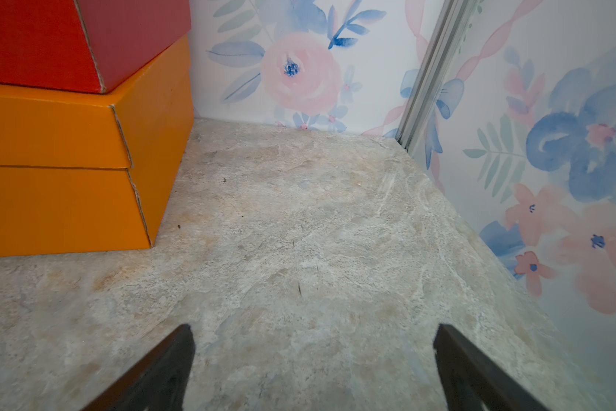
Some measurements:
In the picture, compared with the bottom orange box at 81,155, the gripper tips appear lower.
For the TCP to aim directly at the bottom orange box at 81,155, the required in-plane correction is 5.9 inches left and 1.6 inches up.
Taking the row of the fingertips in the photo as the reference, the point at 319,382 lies below it.
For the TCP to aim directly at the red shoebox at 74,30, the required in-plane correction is 5.0 inches left and 4.0 inches up.
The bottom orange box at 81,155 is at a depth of 6.0 inches.
